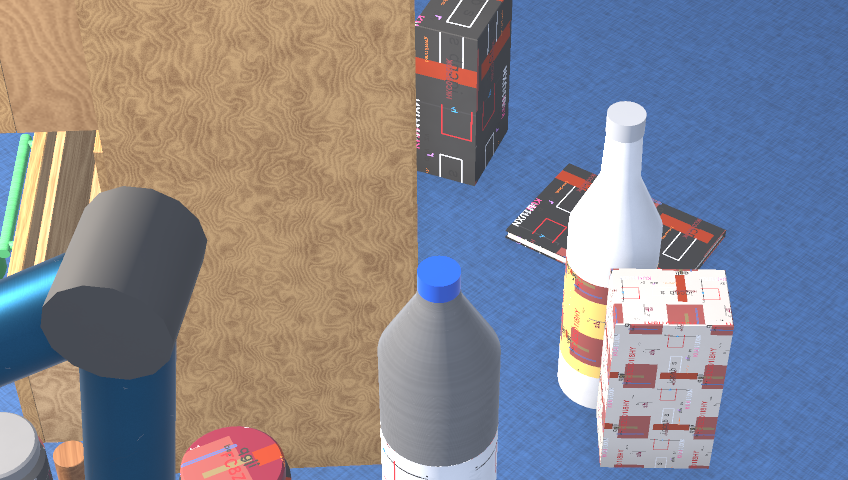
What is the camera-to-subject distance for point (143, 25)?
1.07 m

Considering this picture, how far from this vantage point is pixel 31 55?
111.5cm

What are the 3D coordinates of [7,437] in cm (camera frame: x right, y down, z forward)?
(-31.8, 15.1, 125.7)

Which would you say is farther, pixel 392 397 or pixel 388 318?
pixel 388 318

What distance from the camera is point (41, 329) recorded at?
0.65m

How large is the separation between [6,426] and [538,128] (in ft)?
2.23

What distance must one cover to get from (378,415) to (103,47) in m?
0.42

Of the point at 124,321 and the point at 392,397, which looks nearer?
the point at 124,321

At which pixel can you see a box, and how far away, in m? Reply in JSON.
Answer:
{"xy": [662, 367], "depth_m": 1.301}

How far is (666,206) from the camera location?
1611 mm

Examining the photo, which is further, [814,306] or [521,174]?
[521,174]

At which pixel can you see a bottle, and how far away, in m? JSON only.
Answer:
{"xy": [602, 245], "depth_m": 1.307}

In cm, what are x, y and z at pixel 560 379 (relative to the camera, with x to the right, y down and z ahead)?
(12.0, 12.3, 144.9)

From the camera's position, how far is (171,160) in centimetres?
115.1

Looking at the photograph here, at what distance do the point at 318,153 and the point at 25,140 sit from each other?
503mm

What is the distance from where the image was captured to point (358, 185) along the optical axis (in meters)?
1.18

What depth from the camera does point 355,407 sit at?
1.34 metres

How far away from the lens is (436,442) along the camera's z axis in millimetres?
1175

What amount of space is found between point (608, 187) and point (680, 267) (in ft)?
0.93
